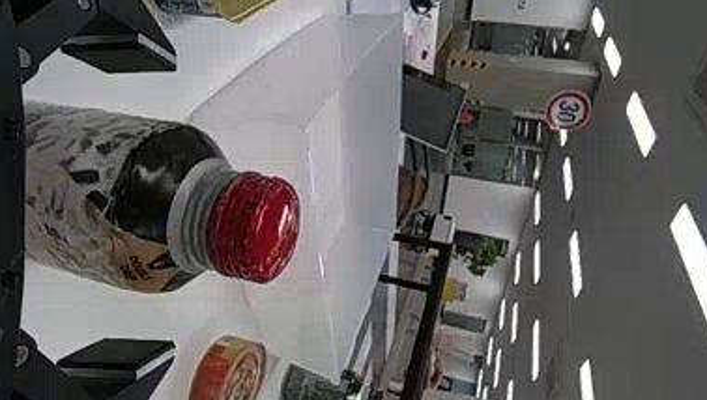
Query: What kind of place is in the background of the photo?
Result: It looks like a large indoor office or lab space with rows of ceiling lights.
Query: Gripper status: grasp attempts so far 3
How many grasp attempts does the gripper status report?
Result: The status reports 3 grasp attempts so far.
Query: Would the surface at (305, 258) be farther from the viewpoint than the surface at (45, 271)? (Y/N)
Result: Y
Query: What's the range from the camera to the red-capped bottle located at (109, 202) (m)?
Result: about 0.13 m
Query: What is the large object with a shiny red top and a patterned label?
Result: It is a bottle of dark liquid with a red cap.
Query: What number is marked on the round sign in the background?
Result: The round sign is marked with the number 30.
